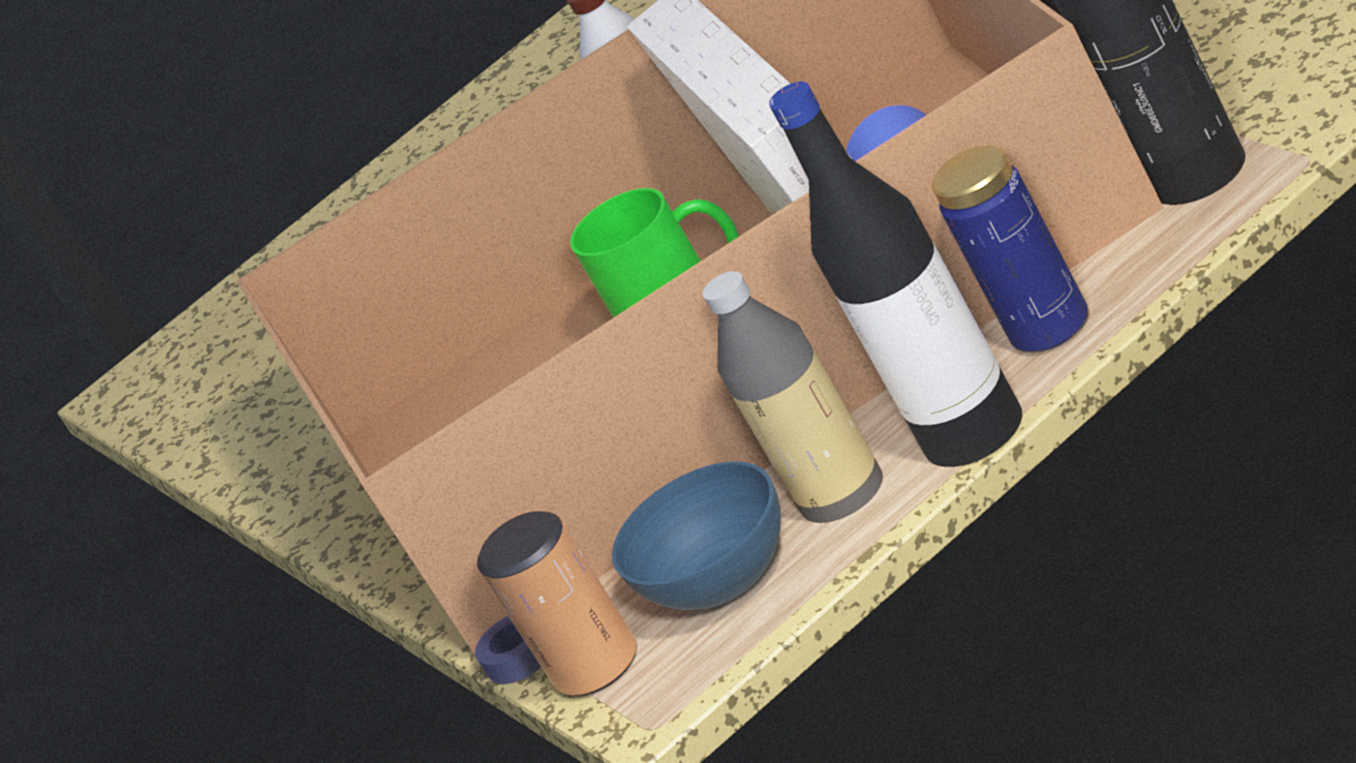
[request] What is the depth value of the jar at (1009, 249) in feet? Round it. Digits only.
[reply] 9
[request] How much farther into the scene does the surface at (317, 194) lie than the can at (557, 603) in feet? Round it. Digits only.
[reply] 9
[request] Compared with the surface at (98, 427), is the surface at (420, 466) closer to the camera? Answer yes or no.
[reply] Yes
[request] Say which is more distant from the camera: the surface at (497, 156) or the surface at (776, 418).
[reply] surface at (497, 156)
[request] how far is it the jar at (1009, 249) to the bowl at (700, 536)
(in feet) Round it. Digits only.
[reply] 1
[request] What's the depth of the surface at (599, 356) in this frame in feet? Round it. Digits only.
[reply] 9
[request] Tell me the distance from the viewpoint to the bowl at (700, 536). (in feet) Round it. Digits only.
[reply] 9
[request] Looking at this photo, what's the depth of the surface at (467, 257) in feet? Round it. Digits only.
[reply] 10
